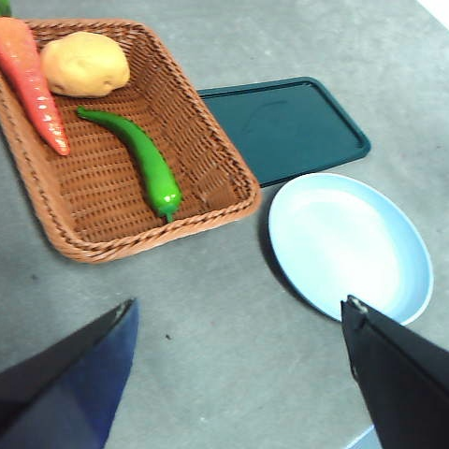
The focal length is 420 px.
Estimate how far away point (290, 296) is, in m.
0.433
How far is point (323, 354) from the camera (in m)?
0.407
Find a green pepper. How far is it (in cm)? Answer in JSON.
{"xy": [139, 157], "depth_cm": 41.8}
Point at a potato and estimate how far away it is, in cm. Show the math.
Location: (83, 64)
Edge pixels: (46, 80), (124, 51)
Size in the image = sqrt((124 - 46)^2 + (80 - 51)^2) = 83 px
Real size ≈ 8.5 cm
Depth = focal length * real size / size in the image = 420 * 8.5 / 83 = 43.0 cm
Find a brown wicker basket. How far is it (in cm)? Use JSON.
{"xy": [217, 159], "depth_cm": 43.6}
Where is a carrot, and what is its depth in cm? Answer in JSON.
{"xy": [27, 79], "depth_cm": 39.9}
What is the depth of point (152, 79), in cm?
49.6
